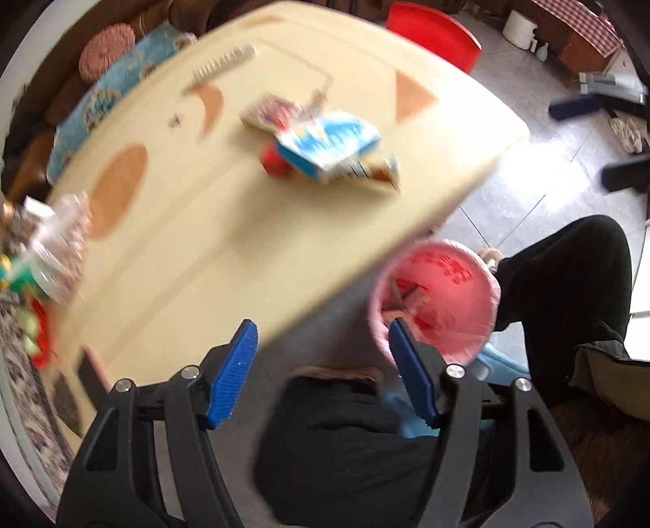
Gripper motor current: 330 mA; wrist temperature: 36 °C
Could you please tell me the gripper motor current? 330 mA
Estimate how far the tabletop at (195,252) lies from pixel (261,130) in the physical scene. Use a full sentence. In the real scene, pixel (261,130) and the tabletop at (195,252) are separated by 18.6 centimeters, point to point.
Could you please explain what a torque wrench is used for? A torque wrench is used to tighten bolts or nuts to a specific torque.
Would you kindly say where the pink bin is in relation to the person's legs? The pink bin is next to the person's legs, between the knees.
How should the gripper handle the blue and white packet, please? Grip it gently to avoid crushing it
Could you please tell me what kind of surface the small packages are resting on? A pale yellow tabletop
